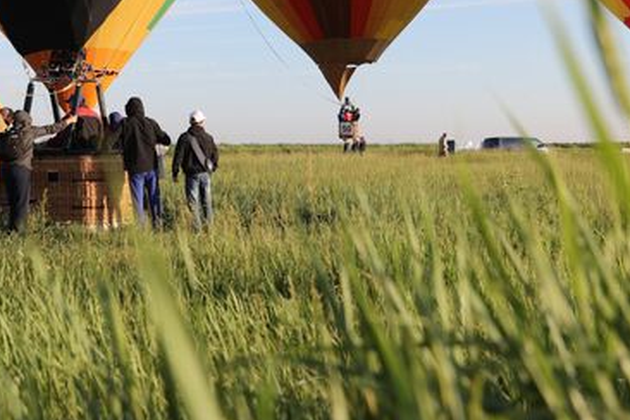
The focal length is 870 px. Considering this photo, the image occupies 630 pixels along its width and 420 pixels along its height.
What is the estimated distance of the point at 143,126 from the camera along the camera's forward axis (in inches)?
394

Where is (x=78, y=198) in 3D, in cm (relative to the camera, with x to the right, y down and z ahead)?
(-264, -13, 971)

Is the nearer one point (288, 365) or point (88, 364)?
point (88, 364)

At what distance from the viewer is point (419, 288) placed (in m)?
1.22

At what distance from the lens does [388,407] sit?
1044 mm

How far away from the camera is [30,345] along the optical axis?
220 cm

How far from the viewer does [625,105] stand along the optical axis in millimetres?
730

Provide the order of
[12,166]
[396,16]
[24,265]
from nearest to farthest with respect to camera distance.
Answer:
[24,265] → [12,166] → [396,16]

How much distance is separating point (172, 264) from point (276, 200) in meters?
5.81

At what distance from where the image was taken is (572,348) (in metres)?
1.18

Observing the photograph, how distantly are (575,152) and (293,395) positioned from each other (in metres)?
34.7

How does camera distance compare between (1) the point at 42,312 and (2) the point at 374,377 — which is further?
(1) the point at 42,312

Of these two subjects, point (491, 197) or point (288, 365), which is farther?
point (491, 197)

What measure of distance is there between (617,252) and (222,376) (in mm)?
885

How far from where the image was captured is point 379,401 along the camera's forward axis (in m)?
1.07

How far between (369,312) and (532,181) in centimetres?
1208

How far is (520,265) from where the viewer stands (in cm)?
127

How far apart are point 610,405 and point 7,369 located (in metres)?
1.66

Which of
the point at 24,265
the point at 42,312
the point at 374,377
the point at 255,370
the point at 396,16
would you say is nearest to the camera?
the point at 374,377

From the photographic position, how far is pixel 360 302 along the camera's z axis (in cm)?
102

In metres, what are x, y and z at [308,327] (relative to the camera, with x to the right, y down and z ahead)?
(-0.02, 0.35, 2.70)

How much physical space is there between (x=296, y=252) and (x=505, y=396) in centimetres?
341

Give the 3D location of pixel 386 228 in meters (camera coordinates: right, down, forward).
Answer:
(0.32, 0.08, 3.97)
